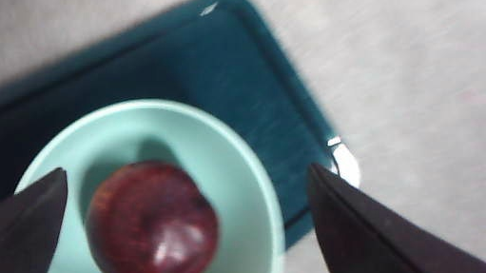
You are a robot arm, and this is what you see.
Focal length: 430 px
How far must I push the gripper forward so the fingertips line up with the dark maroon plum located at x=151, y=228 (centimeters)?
Along where the gripper points, the separation between its tips and the dark maroon plum located at x=151, y=228 is 4.9 cm.
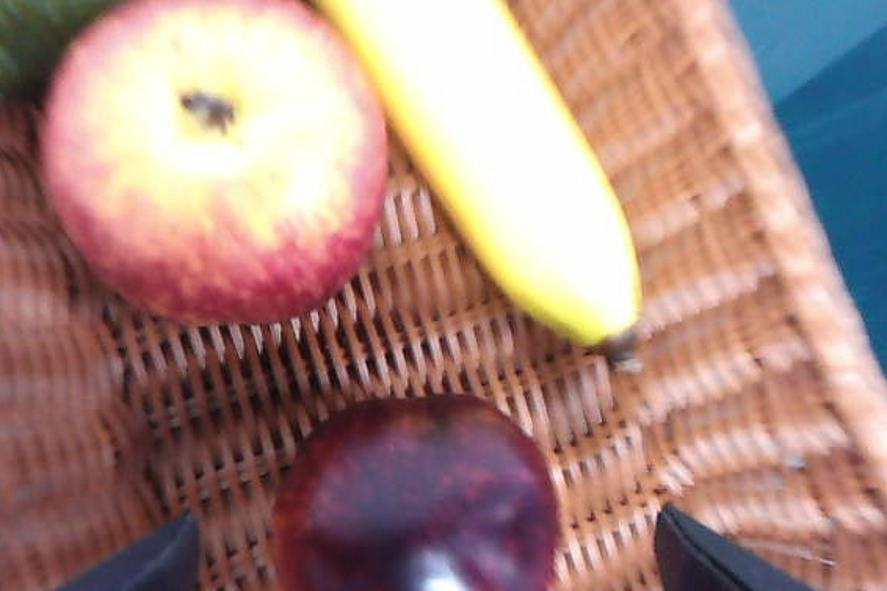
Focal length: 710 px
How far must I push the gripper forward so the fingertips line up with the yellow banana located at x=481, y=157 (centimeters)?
Along where the gripper points, the separation between its tips and the yellow banana located at x=481, y=157 is 7.0 cm.
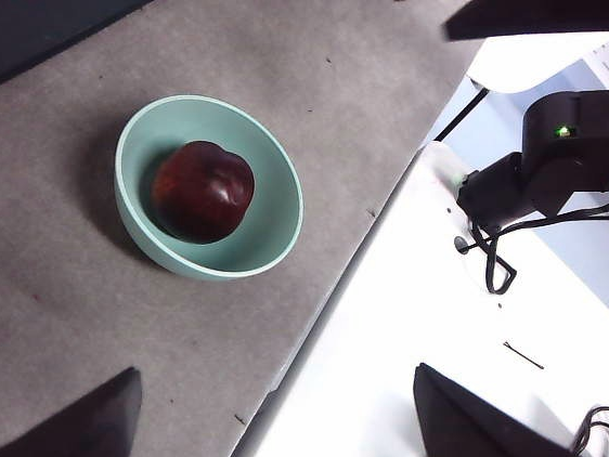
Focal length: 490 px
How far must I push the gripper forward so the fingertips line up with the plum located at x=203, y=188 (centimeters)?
Along where the gripper points, the separation between its tips and the plum located at x=203, y=188 is 18.0 cm.
